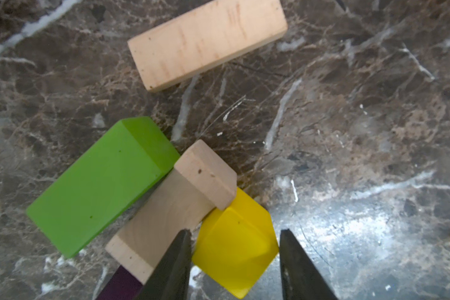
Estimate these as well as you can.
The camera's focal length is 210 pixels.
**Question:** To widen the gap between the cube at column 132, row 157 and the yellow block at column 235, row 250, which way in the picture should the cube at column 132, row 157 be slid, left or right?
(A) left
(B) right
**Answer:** (A) left

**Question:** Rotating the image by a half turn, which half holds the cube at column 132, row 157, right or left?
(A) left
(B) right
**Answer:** (B) right

